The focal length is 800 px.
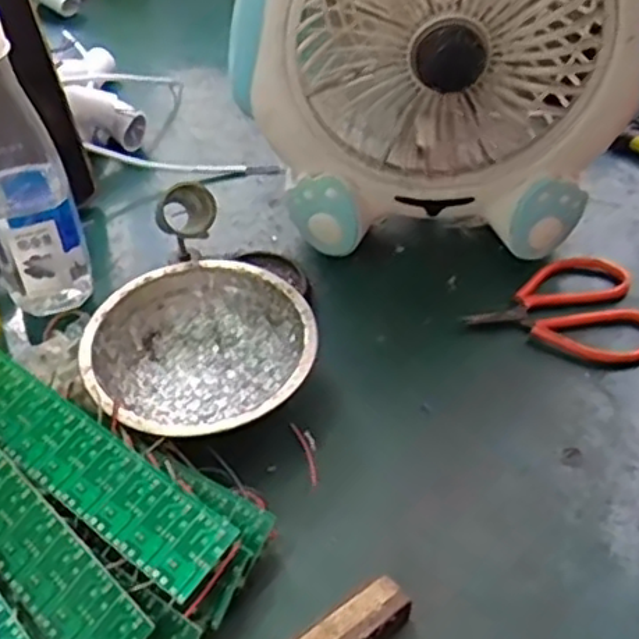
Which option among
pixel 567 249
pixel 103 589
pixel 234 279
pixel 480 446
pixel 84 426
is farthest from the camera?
pixel 567 249

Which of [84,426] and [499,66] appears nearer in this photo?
[84,426]

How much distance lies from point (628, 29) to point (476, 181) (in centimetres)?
12.4

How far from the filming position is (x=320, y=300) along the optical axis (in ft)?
1.696

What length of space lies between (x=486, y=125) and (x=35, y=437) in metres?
0.319

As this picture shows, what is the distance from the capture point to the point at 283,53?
460 mm

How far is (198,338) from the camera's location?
19.16 inches

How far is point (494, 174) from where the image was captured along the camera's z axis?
1.678 feet

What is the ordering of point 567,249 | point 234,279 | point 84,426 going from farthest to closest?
point 567,249 > point 234,279 > point 84,426

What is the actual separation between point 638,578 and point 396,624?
11.3cm

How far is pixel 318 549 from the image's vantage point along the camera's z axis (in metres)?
0.396

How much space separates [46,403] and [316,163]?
22.4 centimetres

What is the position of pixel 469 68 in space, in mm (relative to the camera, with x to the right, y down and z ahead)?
(84, -141, 443)

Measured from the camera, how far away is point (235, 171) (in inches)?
24.44

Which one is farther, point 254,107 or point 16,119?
point 254,107

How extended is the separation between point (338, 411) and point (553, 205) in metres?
0.191

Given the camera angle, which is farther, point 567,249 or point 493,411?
point 567,249

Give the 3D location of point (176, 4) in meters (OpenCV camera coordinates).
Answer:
(-0.178, -0.391, 0.962)

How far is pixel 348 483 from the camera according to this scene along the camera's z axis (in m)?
0.422

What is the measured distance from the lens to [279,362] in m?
0.467

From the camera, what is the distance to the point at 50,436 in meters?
0.395

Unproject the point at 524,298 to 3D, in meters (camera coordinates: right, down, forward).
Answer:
(0.128, -0.014, 0.507)

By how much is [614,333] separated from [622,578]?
6.40 inches
